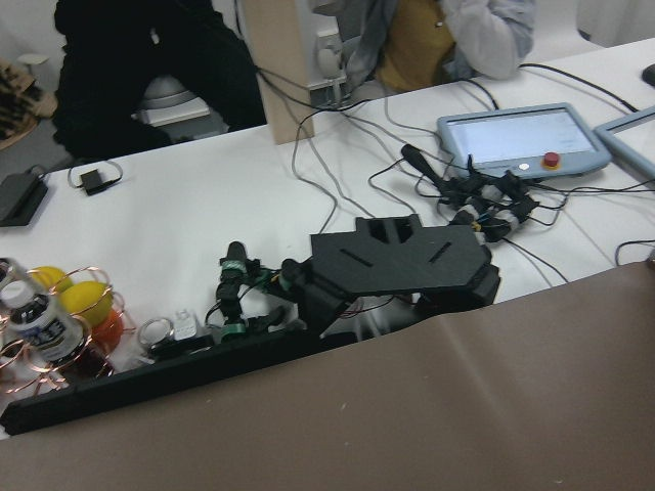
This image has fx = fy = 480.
Could you tell me how far apart point (x=305, y=61) and point (x=344, y=286) really are in millimetres? Number only. 540
Distance of point (x=344, y=286) from the lens in millimetres? Number only. 629
So how far away from us is point (x=346, y=411) in this picture in millimetres? Number only. 554
what depth is point (x=118, y=194) at
Use millimetres. Number only. 1012
What's the depth of point (x=380, y=89) in this frame in millimetres? Number only. 1452
Find the distance between point (x=598, y=118) and the camera. Use millimetres. Number only. 1052
